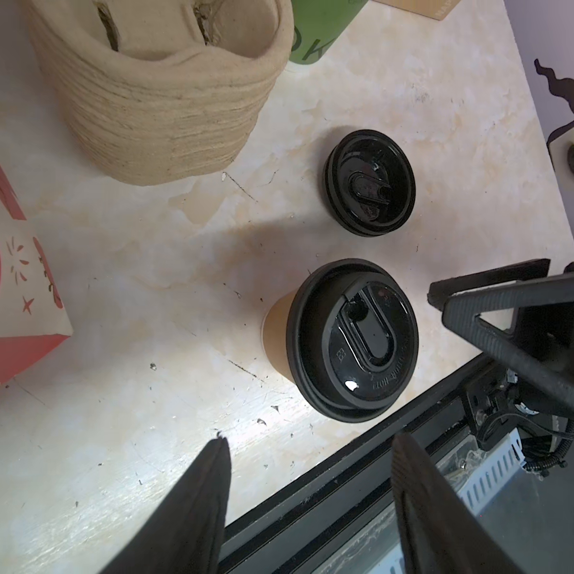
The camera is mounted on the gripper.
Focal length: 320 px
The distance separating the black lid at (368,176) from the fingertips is 10.3 inches.
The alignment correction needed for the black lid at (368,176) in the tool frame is 2.3 inches right and 1.1 inches up.
